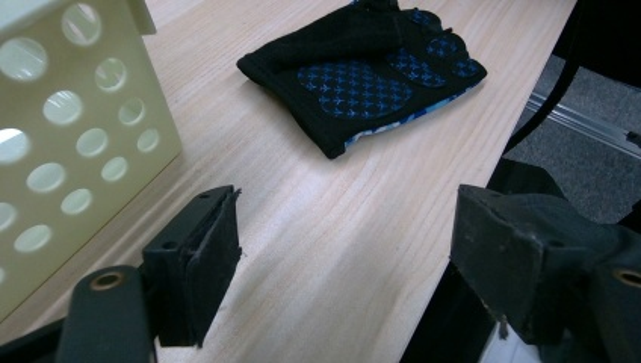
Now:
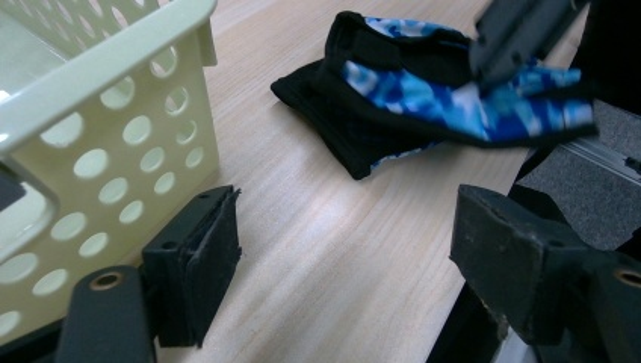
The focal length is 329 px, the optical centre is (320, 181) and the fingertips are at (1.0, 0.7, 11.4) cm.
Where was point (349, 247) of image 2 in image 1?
[324, 230]
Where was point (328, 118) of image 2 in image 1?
[299, 94]
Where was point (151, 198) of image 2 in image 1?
[101, 186]
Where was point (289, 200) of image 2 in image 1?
[258, 184]
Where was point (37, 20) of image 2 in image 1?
out of view
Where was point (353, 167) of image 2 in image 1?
[326, 145]
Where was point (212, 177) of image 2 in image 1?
[175, 163]
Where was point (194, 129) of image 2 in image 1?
[141, 108]
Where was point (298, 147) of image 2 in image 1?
[268, 127]
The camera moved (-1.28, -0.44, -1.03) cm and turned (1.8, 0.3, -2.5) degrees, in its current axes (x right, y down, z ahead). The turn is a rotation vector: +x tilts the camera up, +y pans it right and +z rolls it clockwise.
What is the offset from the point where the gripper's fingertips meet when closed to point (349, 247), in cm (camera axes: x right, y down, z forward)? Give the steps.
Match in image 1: (324, 230)
Lens distortion: small
With the camera's turn undone = (324, 230) rotated by (-1.8, -0.3, 2.5) degrees = (320, 241)
Shift in x = 320 - 349 = -29 px
Pixels from centre = 320 - 320 = 0 px
Depth = (focal length * move right - pixels from centre * move ahead) / shift = (329 * (-1.28) - 0 * (-1.03)) / (-29) = (-421.12 - 0) / (-29) = -421.12 / (-29) = 14.5 cm
Right of the camera = (x - centre x) * depth / focal length = (349 - 320) * 14.5 / 329 = 1.3 cm
Down from the camera = (y - centre y) * depth / focal length = (247 - 181) * 14.5 / 329 = 2.9 cm
From the fingertips = (right, down, depth) - fingertips = (1.3, 2.9, 14.5) - (1.0, 0.7, 11.4) = (0.3, 2.2, 3.1) cm
Between the fingers? no
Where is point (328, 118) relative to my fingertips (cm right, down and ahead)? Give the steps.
Match in image 1: (299, 94)
Lens distortion: small
With the camera's turn undone = (299, 94) rotated by (-1.8, -0.3, 2.5) degrees = (301, 104)
Shift in x = 301 - 328 = -27 px
Pixels from centre = 301 - 320 = -19 px
Depth = (focal length * move right - pixels from centre * move ahead) / shift = (329 * (-1.28) - (-19) * (-1.03)) / (-27) = (-421.12 - 19.57) / (-27) = -440.69 / (-27) = 16.3 cm
Right of the camera = (x - centre x) * depth / focal length = (328 - 320) * 16.3 / 329 = 0.4 cm
Down from the camera = (y - centre y) * depth / focal length = (118 - 181) * 16.3 / 329 = -3.1 cm
From the fingertips = (right, down, depth) - fingertips = (0.4, -3.1, 16.3) - (1.0, 0.7, 11.4) = (-0.6, -3.8, 4.9) cm
Between the fingers? no
